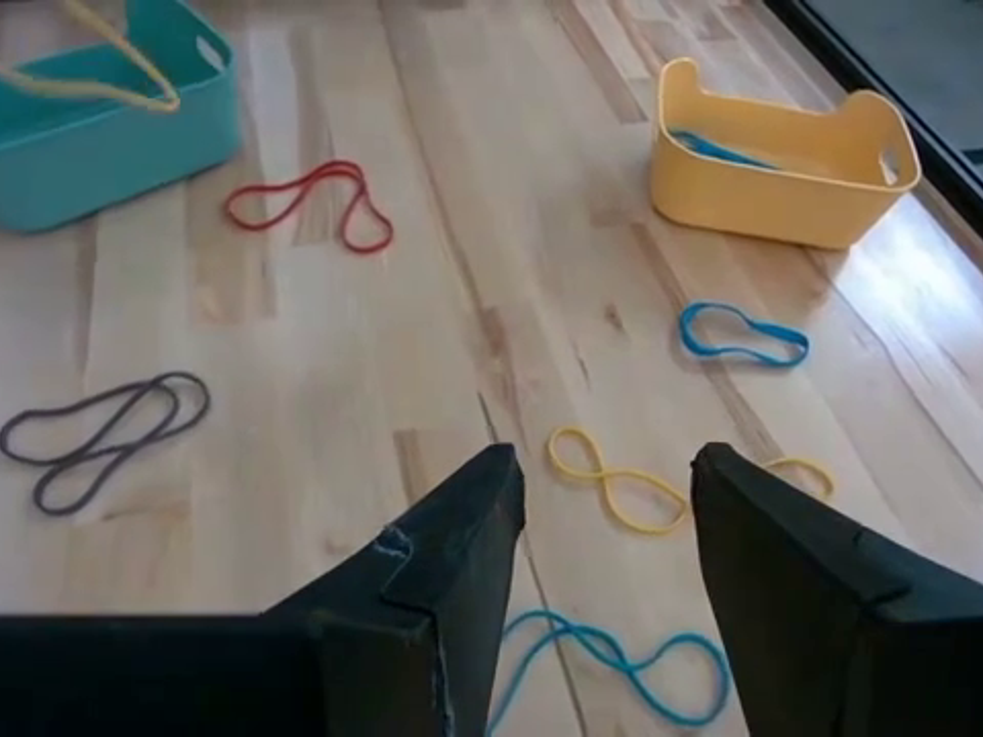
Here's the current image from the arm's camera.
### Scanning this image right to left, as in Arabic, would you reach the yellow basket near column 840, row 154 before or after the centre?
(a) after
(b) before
b

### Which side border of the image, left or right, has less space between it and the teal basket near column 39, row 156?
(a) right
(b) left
b

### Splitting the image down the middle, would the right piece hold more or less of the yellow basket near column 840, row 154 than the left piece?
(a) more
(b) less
a

